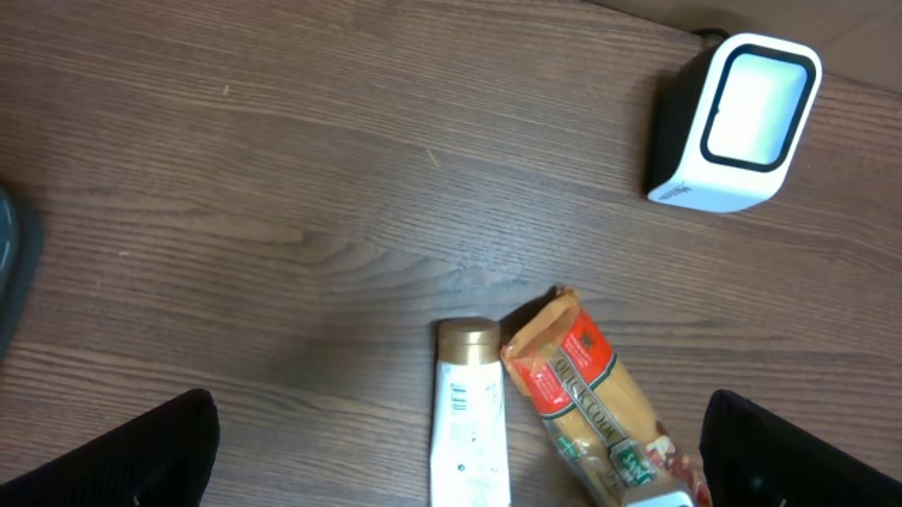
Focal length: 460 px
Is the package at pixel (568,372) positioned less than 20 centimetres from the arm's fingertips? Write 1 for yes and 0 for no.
0
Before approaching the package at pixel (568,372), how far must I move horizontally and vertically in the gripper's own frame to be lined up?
right 8.9 centimetres and down 16.3 centimetres
